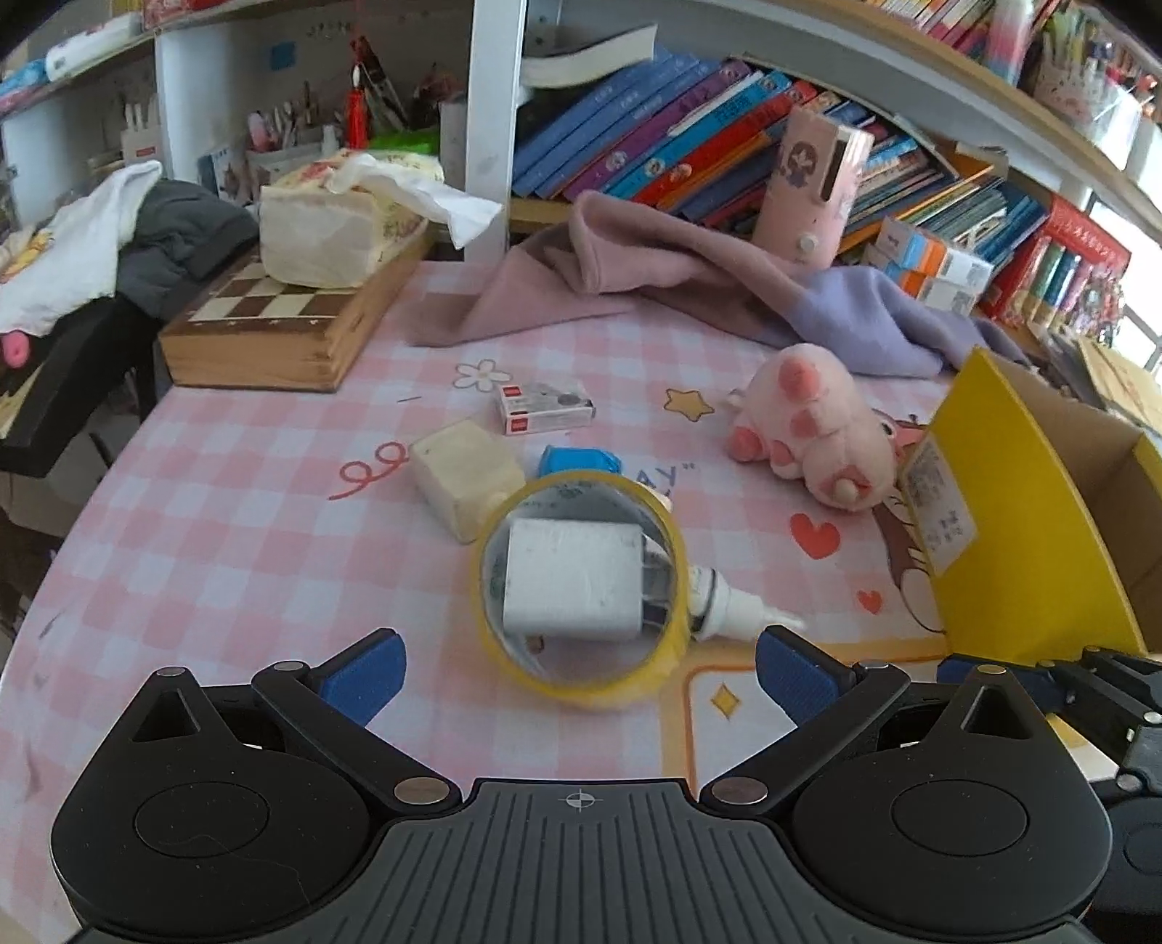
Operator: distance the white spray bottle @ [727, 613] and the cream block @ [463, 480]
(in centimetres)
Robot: 13.5 centimetres.
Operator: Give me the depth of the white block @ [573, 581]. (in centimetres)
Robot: 19.5 centimetres.
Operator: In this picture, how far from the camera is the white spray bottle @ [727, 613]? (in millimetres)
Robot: 229 millimetres.
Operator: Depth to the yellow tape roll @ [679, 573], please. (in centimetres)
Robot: 18.6 centimetres.
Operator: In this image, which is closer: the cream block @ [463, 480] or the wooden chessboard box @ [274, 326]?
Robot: The cream block.
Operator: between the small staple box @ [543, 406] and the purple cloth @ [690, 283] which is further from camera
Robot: The purple cloth.
